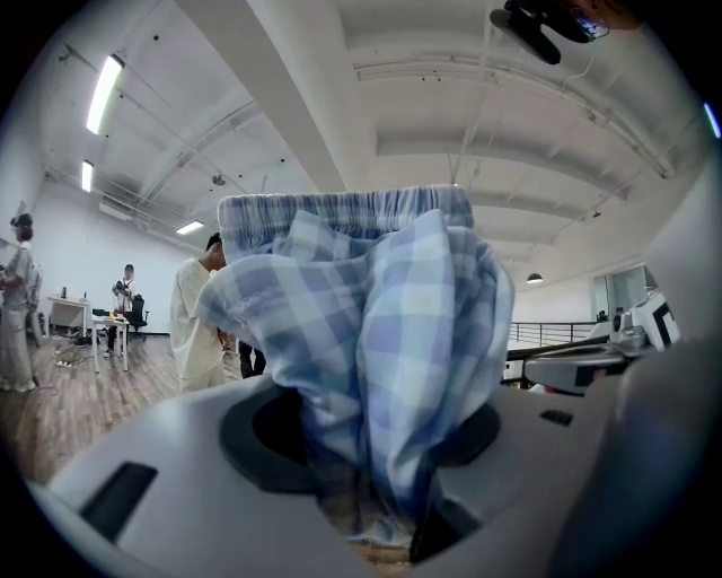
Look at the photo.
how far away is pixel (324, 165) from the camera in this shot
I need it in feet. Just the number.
2.8
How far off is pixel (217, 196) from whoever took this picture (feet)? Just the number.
8.9
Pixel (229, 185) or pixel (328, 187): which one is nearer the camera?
pixel (328, 187)
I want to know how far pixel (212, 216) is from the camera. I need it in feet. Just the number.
10.8
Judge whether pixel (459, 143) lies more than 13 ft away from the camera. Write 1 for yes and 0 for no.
0
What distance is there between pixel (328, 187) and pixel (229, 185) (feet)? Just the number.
9.6
